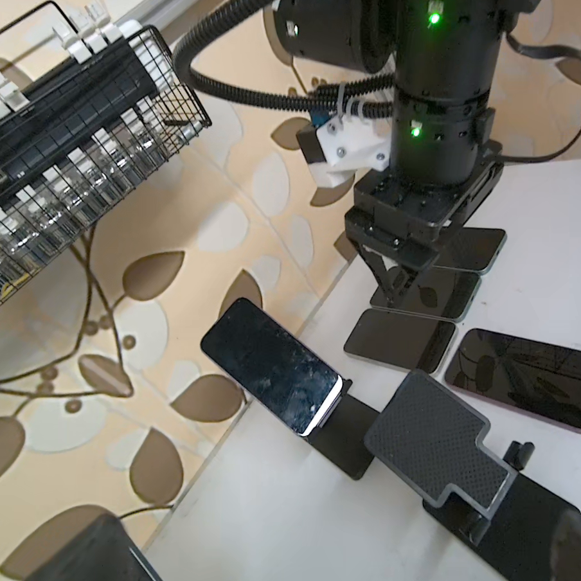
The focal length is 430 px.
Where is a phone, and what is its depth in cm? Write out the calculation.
Location: (551, 381)
Edges: (519, 408), (540, 342)
Apparent size = √((540 − 519)² + (408 − 342)²) = 69 px
True size ≈ 6.6 cm
Depth = focal length × true size ÷ apparent size = 430 × 6.6 ÷ 69 = 41.1 cm
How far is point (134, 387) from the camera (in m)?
0.549
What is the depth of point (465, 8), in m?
0.199
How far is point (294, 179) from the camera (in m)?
0.668
